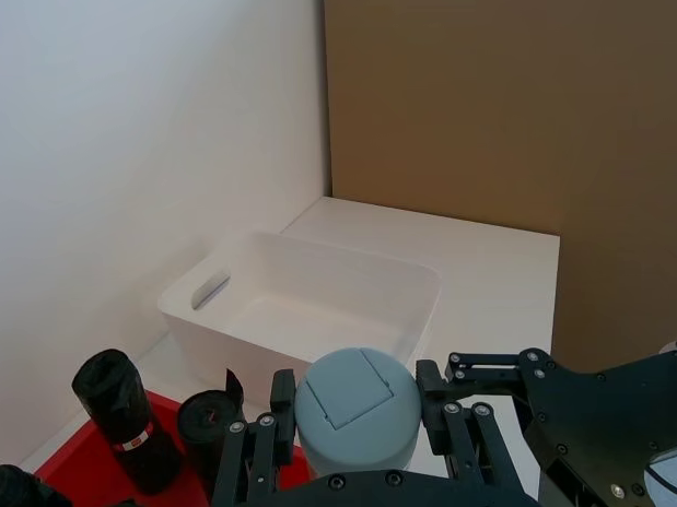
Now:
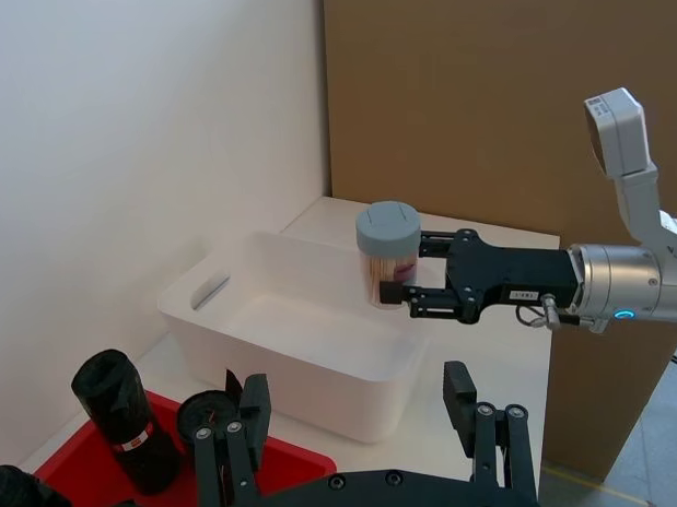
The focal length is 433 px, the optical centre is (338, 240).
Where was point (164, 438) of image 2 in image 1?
[164, 438]
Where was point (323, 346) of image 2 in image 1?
[323, 346]
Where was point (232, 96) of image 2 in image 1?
[232, 96]
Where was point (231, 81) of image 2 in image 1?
[231, 81]
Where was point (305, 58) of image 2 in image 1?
[305, 58]
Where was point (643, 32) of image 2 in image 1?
[643, 31]
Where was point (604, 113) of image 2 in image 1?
moved
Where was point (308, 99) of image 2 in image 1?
[309, 100]
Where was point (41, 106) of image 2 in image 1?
[41, 106]
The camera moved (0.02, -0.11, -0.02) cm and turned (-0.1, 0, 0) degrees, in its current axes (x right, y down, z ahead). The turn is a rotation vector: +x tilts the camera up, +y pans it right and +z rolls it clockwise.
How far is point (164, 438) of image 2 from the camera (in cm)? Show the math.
Same point in image 1: (164, 438)
Lens distortion: small
With the camera's turn undone = (164, 438) rotated by (0.1, 0, 0) degrees = (164, 437)
Parallax in y = 437 - 438 = -1 px, too small to triangulate
Depth ≈ 39.8 cm
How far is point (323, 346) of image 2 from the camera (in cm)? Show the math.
Same point in image 1: (323, 346)
Lens distortion: small
With the camera's turn undone = (323, 346) rotated by (0.1, 0, 0) degrees = (323, 345)
Parallax in y = 345 - 346 = -1 px, too small to triangulate
Depth ≈ 57.1 cm
